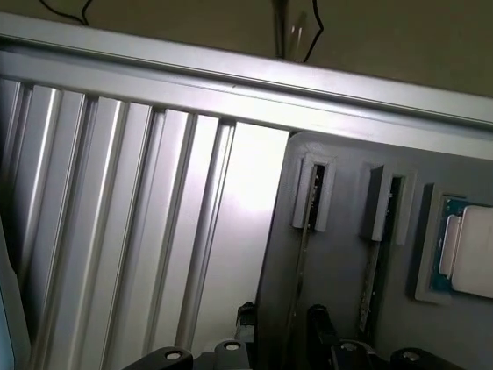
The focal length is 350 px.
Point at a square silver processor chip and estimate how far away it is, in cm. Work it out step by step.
Pixel: (490, 253)
Opposite edges: (483, 296), (492, 206)
Apparent span = √((492 - 483)² + (296 - 206)²) = 90 px
Actual span ≈ 4.3 cm
Depth = focal length · actual span / apparent span = 350 · 4.3 / 90 = 16.7 cm
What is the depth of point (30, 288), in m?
0.196
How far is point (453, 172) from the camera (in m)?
0.175
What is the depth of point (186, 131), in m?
0.193
